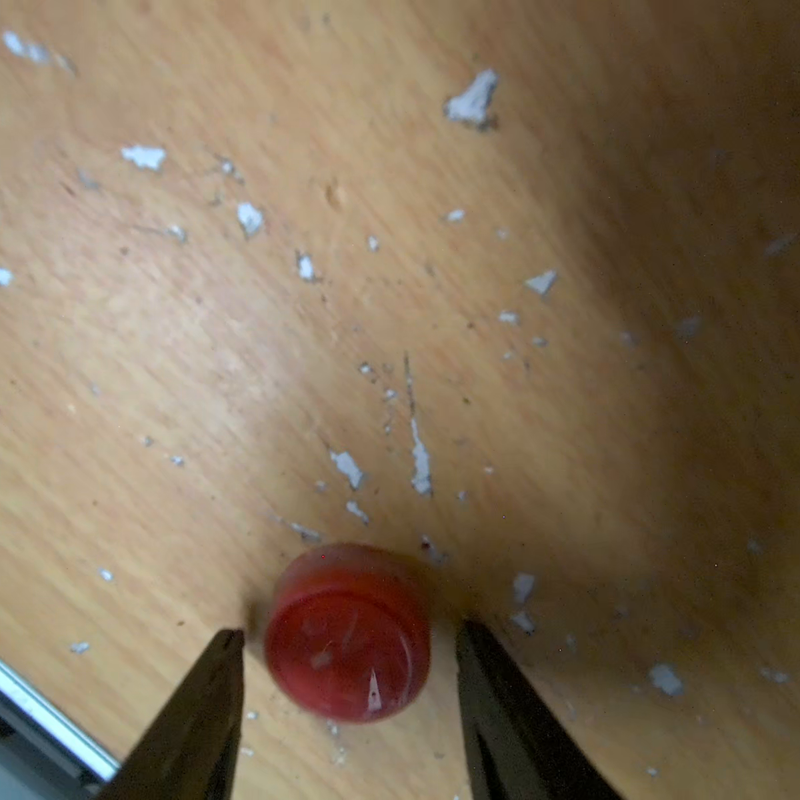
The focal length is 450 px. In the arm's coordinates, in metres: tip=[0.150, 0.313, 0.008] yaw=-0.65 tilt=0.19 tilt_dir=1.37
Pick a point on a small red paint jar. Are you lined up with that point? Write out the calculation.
Small red paint jar: pixel (347, 635)
Going straight down, the gripper lands at: (342, 651)
Error right in the image ≈ 0.002 m
Error up in the image ≈ 0.011 m
Image right, in the arm's axes = (cos(yaw), sin(yaw)) = (cos(-0.65), sin(-0.65)) = (0.796, -0.605)
Image up, in the arm's axes = (-sin(yaw), cos(yaw)) = (0.605, 0.796)
Move = error right · image right + error up · image up = 0.002 · (0.796, -0.605) + 0.011 · (0.605, 0.796) = (0.008, 0.008) m
Goal = tip + move = (0.150, 0.313) + (0.008, 0.008) = (0.158, 0.321) m
Length of the move = √(0.008² + 0.008²) = 0.011 m
Lined up (within 0.02 m)? 0.011 < 0.02, so yes
